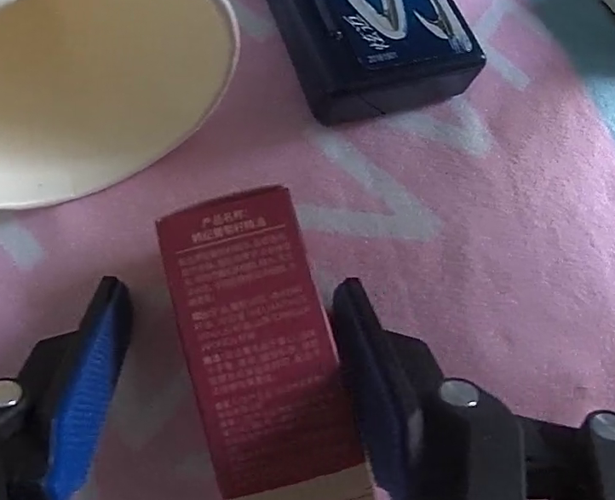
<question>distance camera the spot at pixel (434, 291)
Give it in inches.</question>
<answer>5.4 in.</answer>
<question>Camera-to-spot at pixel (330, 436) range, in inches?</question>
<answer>3.8 in.</answer>
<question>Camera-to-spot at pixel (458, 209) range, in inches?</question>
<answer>5.7 in.</answer>
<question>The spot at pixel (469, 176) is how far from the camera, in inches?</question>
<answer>5.8 in.</answer>
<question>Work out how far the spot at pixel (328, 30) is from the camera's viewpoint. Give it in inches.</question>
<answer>5.0 in.</answer>
